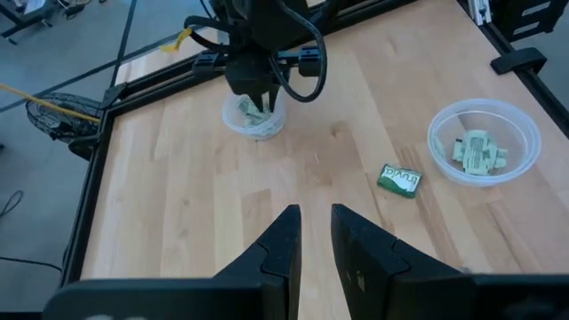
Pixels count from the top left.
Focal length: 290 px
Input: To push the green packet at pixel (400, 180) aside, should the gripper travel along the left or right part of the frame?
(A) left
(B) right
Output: (B)
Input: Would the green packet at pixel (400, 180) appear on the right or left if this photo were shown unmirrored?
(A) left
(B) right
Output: (B)
